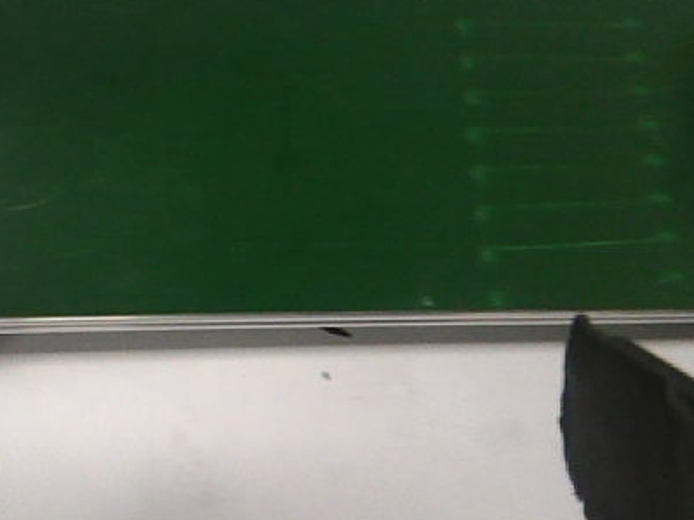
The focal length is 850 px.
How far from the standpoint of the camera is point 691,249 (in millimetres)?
334

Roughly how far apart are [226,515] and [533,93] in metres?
0.196

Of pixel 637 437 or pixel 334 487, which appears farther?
pixel 334 487

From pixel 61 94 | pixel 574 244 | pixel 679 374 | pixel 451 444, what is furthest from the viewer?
pixel 451 444

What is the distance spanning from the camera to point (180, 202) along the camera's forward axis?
272 millimetres

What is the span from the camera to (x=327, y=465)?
1.117ft

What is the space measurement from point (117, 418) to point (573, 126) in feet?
0.671

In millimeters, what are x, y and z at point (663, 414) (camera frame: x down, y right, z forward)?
(15, 32, 91)

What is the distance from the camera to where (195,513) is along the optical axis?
319 millimetres

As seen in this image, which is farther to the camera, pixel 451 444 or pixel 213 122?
pixel 451 444

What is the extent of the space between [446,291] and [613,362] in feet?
0.648

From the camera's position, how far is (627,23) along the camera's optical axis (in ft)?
1.149

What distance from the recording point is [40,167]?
0.849 feet

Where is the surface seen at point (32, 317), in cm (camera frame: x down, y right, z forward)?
(1.7, -9.3, 24.8)

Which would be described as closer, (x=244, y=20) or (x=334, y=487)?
(x=244, y=20)

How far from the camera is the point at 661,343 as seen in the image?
38.8 centimetres

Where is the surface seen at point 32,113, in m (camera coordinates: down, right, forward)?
(-0.046, -0.100, 0.262)

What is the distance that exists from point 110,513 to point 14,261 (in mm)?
110

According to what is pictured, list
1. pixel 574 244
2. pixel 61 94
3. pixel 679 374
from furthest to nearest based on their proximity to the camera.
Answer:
pixel 574 244 → pixel 61 94 → pixel 679 374

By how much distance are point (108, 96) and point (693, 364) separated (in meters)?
0.275

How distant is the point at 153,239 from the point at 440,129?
0.114 m

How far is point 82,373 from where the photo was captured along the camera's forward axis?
0.318 meters

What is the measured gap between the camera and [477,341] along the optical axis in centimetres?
37.5
